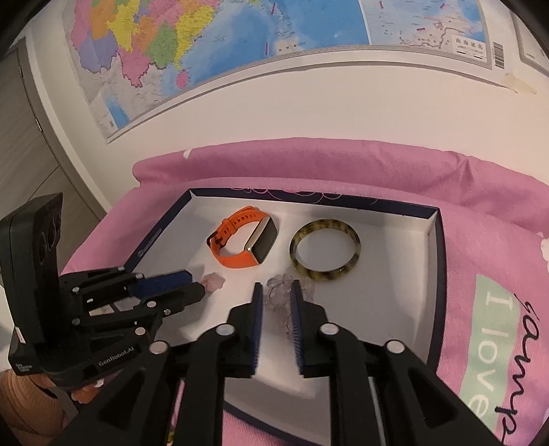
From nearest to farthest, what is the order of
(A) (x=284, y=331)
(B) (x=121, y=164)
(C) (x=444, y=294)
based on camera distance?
(C) (x=444, y=294) → (A) (x=284, y=331) → (B) (x=121, y=164)

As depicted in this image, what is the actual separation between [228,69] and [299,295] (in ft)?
0.95

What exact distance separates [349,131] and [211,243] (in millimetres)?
202

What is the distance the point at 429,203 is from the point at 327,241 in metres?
0.10

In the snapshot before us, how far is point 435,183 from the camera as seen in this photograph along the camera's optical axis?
0.19m

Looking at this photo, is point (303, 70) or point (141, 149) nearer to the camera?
point (303, 70)

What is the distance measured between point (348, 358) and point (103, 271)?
0.681 ft

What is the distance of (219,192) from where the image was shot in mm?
266

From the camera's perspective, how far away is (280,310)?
155mm

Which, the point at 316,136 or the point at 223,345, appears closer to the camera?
the point at 223,345

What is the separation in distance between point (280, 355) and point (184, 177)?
14.98 inches

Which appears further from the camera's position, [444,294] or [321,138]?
[321,138]

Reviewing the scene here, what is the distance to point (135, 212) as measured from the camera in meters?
0.36

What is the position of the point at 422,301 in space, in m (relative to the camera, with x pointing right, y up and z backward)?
(0.111, -0.057, -0.126)

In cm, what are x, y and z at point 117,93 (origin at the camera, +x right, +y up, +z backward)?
(-37.9, 32.3, -35.5)

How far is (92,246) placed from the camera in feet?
1.13

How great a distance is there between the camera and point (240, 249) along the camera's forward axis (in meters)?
0.21

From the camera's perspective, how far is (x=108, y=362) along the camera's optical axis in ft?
0.23

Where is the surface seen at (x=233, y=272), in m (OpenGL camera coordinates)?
(-0.038, -0.046, -0.197)

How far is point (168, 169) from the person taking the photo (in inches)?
16.77

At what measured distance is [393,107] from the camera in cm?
18.5

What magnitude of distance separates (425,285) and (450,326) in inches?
1.57

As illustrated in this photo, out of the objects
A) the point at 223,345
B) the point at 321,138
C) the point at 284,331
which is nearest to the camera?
the point at 223,345
